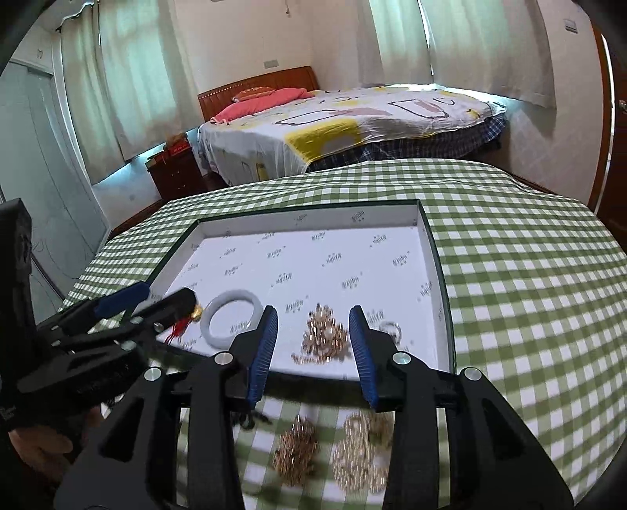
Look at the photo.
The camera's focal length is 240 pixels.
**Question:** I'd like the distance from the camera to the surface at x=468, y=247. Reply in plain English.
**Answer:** The z-distance from the camera to the surface at x=468, y=247 is 9.4 in.

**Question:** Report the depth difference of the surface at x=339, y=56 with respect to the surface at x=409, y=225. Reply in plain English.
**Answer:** Along the depth axis, the surface at x=339, y=56 lies beyond the surface at x=409, y=225 by 62.0 in.

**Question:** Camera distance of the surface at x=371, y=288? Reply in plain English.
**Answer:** The distance from the camera to the surface at x=371, y=288 is 8.9 in.

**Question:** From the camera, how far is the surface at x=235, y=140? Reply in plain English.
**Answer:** In camera coordinates, the surface at x=235, y=140 has a depth of 35.6 in.

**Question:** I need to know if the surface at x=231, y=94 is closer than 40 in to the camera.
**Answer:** No.

